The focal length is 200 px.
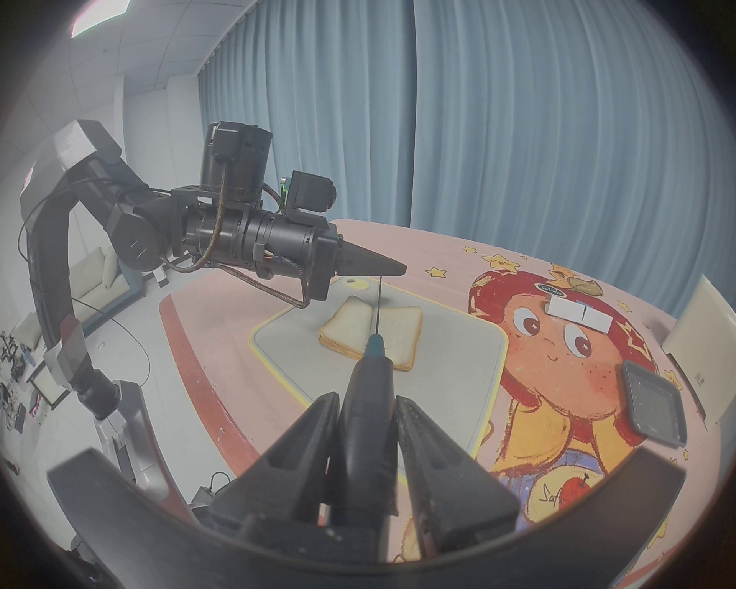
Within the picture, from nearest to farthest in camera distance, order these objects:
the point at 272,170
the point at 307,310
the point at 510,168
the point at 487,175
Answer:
the point at 307,310 → the point at 510,168 → the point at 487,175 → the point at 272,170

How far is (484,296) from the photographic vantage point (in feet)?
0.91

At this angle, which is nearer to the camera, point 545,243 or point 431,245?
point 431,245

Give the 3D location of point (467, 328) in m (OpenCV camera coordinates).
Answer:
(0.119, 0.042, 0.219)

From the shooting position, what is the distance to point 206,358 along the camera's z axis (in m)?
0.19

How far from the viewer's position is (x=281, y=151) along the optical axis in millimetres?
1249

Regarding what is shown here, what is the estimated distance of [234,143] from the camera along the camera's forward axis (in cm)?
10.4

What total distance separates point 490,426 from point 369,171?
1155 millimetres

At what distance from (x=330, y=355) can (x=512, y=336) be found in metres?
0.21

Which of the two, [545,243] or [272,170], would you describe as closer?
[545,243]

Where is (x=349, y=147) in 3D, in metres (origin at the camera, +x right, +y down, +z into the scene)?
(-0.103, -0.846, 0.997)

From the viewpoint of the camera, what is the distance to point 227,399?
0.15m

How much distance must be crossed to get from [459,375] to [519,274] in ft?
0.95

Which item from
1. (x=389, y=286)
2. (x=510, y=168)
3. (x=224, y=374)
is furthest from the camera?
(x=510, y=168)

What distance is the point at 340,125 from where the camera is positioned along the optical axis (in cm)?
94.6

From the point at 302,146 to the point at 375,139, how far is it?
610 mm

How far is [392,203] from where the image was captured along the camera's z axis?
0.99 meters

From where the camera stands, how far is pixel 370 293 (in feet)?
0.94

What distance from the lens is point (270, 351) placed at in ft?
0.65

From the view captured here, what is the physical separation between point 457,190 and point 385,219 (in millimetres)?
422

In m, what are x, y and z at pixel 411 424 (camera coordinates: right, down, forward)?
(0.016, 0.049, 0.065)

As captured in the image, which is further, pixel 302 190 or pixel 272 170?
pixel 272 170

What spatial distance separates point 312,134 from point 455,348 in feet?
4.89
